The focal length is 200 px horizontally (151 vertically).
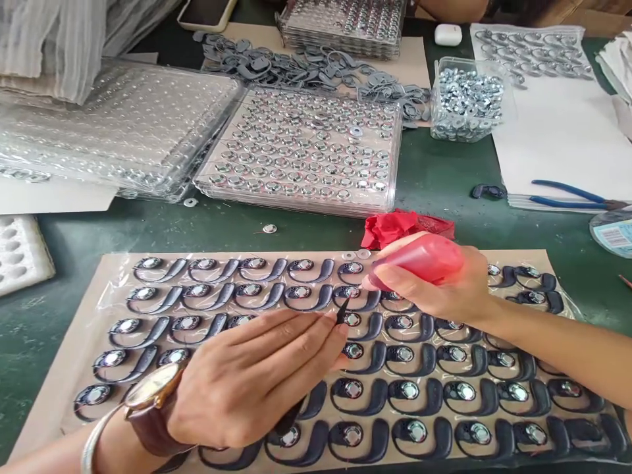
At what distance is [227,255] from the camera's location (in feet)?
0.875

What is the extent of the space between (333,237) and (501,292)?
0.743ft

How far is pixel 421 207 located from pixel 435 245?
0.573ft

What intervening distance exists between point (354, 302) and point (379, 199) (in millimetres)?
156

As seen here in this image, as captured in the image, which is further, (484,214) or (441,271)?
(484,214)

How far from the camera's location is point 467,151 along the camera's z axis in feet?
0.985

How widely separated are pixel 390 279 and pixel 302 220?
17.4cm

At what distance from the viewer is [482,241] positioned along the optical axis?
24.6 centimetres

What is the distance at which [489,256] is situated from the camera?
0.235 m

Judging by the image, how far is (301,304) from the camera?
236mm

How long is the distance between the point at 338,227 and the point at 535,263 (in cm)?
26.7

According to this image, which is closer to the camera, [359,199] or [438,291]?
[438,291]

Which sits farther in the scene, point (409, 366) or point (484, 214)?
point (484, 214)

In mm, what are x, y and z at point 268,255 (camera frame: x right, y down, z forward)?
(-55, 30, 261)

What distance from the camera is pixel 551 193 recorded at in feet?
0.829

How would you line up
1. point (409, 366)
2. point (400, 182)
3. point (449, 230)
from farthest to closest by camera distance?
1. point (400, 182)
2. point (449, 230)
3. point (409, 366)

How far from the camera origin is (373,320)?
8.61 inches

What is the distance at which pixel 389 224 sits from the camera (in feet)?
0.706

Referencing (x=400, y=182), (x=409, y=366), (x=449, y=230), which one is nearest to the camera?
(x=409, y=366)

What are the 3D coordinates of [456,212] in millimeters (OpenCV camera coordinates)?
(200, -47, 263)

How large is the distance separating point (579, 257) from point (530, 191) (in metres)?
0.138

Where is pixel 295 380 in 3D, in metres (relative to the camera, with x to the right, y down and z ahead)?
(-0.011, 0.113, 0.128)

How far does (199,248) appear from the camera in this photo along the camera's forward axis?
276 millimetres
